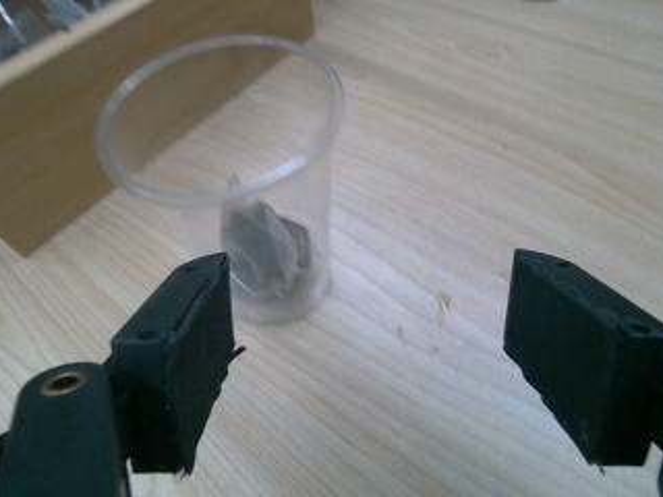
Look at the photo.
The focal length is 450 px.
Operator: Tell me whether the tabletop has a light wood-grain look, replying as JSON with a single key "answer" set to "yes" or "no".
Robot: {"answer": "yes"}
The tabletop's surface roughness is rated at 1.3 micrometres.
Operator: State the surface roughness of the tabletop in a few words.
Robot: 1.3 micrometres
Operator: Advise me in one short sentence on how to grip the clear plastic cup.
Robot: Grip it gently by its sides so the thin plastic doesn't crush.
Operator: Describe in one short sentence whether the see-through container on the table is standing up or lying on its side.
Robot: It is standing upright.
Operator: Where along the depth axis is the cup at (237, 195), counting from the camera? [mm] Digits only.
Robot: 108
